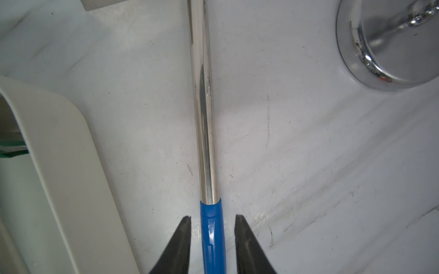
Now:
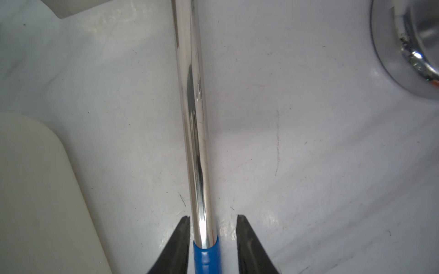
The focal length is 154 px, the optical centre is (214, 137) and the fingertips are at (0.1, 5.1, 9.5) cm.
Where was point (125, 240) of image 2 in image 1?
[138, 206]
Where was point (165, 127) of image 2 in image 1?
[176, 107]
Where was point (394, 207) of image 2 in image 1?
[355, 174]
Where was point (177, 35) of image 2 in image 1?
[191, 35]
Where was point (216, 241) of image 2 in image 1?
[219, 201]
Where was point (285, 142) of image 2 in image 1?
[274, 121]
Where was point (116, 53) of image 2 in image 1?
[135, 43]
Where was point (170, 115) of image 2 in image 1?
[181, 97]
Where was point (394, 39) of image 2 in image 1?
[352, 44]
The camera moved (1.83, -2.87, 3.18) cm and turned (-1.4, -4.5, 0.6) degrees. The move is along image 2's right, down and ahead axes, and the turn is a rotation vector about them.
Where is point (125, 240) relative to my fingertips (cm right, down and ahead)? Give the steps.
Same point in image 1: (138, 206)
Lens distortion: small
With the camera's turn undone = (138, 206) rotated by (1.4, 4.5, -0.6) degrees = (154, 200)
Shift in y = 200 - 240 = -40 px
Pixels from centre = 200 - 137 = 63 px
Depth = (focal length × move down - pixels from centre × move ahead) / shift = (154 × (-2.87) - 63 × 3.18) / (-40) = (-441.98 - 200.34) / (-40) = -642.32 / (-40) = 16.1 cm
Right of the camera ≈ -9.3 cm
Down from the camera ≈ 10.1 cm
Offset = (right, down, depth) - fingertips = (-9.3, 10.1, 16.1) - (0.1, 5.1, 9.5) = (-9.4, 5.0, 6.6) cm
If I closed now, would that point be between the fingertips? no
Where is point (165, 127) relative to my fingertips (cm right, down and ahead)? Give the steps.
Same point in image 1: (176, 107)
Lens distortion: small
With the camera's turn undone = (176, 107) rotated by (1.4, 4.5, -0.6) degrees = (188, 104)
Shift in x = 188 - 165 = 23 px
Pixels from centre = 188 - 214 = -26 px
Depth = (focal length × move right - pixels from centre × move ahead) / shift = (154 × 1.83 - (-26) × 3.18) / 23 = (281.82 - (-82.68)) / 23 = 364.5 / 23 = 15.8 cm
Right of the camera = (x - centre x) × depth / focal length = (165 - 214) × 15.8 / 154 = -5.0 cm
Down from the camera = (y - centre y) × depth / focal length = (127 - 137) × 15.8 / 154 = -1.0 cm
Offset = (right, down, depth) - fingertips = (-5.0, -1.0, 15.8) - (0.1, 5.1, 9.5) = (-5.1, -6.1, 6.3) cm
If I closed now, would that point be between the fingertips? no
